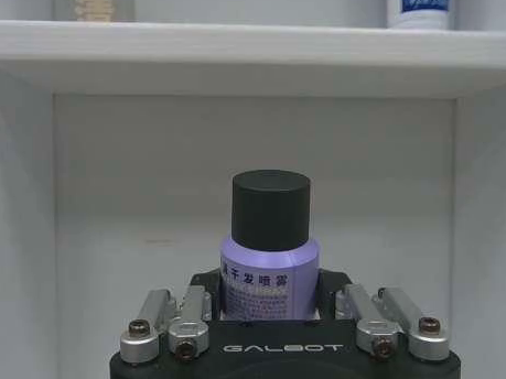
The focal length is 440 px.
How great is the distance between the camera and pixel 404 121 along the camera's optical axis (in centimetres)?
29.7

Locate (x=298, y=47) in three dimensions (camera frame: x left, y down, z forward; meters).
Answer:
(-0.021, -0.065, 0.196)

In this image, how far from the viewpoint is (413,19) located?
249 mm

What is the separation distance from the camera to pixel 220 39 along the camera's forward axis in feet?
0.633

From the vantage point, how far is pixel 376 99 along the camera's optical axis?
29.4 cm

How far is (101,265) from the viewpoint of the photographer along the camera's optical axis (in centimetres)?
28.3

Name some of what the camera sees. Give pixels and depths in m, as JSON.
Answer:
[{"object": "bottle", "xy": [269, 268], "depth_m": 0.184}]

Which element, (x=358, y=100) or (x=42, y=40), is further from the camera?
(x=358, y=100)

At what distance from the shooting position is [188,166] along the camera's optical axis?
28.7cm

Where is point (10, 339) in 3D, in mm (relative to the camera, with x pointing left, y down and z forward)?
(118, 74, 209)

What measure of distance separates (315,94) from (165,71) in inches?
4.14

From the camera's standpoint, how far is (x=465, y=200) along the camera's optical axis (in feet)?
0.928

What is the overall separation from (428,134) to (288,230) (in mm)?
163

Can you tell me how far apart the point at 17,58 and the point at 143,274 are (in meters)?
0.157

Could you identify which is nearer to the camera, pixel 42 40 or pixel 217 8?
pixel 42 40

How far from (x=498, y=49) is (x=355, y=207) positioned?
131mm

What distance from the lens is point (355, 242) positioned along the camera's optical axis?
29.9 centimetres

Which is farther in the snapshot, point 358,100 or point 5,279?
point 358,100
